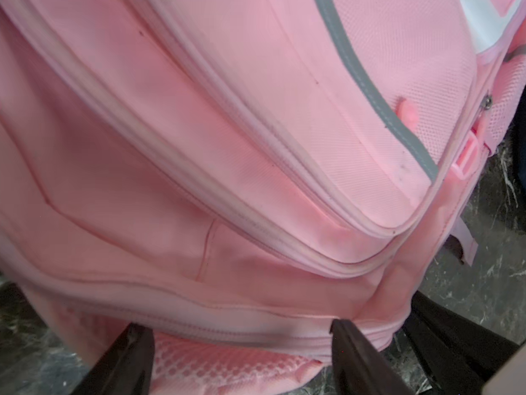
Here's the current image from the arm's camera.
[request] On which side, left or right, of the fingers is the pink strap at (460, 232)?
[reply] Right
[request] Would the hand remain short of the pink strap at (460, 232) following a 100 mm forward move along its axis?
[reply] Yes
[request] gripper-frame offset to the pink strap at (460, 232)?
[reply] Right: 225 mm, down: 93 mm, forward: 170 mm
